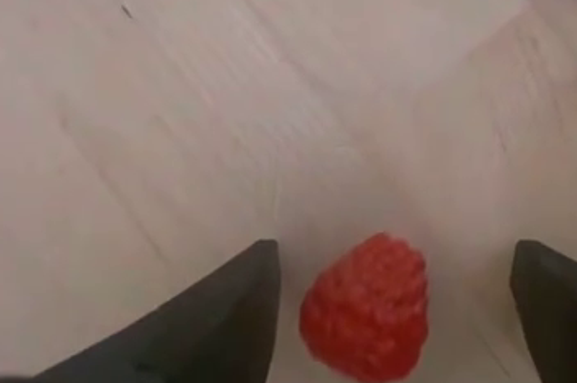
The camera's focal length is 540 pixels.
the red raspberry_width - 2 centimeters
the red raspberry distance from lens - 9 centimeters
